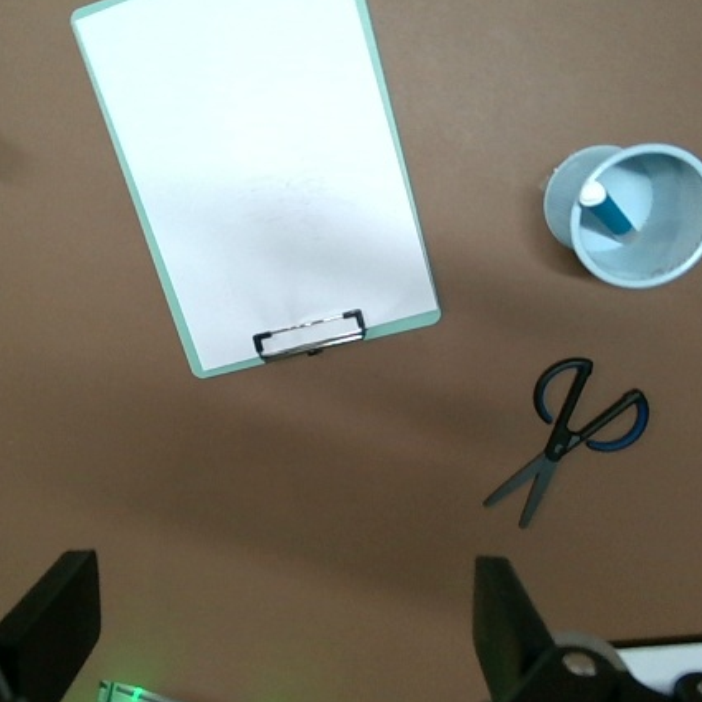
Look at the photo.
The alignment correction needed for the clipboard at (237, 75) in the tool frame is 61 mm left and 223 mm up.
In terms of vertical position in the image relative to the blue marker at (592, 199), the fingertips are further down.
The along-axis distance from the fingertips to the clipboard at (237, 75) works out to 356 mm.
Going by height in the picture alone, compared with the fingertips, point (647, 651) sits lower.
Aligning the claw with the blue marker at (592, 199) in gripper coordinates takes 167 mm right and 117 mm up.
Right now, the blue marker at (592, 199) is 307 mm from the gripper tips.
